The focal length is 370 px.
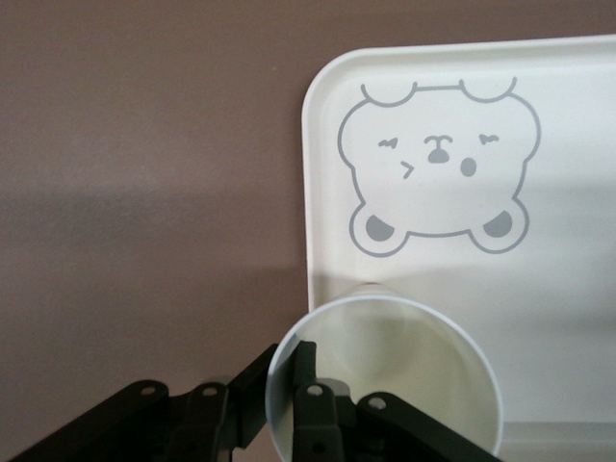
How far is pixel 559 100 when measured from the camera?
0.196 meters

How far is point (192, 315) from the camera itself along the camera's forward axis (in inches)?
8.50

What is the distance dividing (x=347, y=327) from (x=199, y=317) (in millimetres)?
86

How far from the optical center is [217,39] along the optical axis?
0.655 feet

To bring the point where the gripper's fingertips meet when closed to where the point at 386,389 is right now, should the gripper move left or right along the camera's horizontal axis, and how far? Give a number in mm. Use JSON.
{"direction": "right", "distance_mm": 52}

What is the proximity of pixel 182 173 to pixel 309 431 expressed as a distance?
0.524ft

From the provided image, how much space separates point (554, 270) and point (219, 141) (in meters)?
0.200

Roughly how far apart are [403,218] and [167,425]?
0.496 ft

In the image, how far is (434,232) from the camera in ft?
0.678

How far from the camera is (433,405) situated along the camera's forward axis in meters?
0.168

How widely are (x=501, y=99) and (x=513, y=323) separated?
124mm

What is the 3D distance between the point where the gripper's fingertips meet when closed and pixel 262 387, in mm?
36

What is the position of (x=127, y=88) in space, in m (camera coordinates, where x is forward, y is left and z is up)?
(0.204, 0.101, 0.081)

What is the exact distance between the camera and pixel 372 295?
14.3cm

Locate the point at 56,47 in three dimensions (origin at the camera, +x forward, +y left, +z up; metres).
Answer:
(0.204, 0.140, 0.103)

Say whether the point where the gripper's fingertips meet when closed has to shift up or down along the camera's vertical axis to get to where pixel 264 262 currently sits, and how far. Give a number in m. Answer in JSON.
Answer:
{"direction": "up", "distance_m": 0.047}

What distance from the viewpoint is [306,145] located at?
0.641 ft

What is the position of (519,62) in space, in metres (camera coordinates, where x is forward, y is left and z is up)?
(0.193, -0.109, 0.091)

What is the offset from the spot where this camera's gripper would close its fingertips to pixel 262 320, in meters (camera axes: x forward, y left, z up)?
(0.050, 0.018, 0.013)

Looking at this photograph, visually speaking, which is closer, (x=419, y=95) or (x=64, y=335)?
(x=419, y=95)

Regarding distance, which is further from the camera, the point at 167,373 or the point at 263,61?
the point at 167,373

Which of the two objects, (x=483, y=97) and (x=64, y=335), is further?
(x=64, y=335)

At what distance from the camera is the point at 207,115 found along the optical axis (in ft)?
0.670

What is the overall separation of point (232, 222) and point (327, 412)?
128 millimetres

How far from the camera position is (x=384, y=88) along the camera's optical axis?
0.648 feet
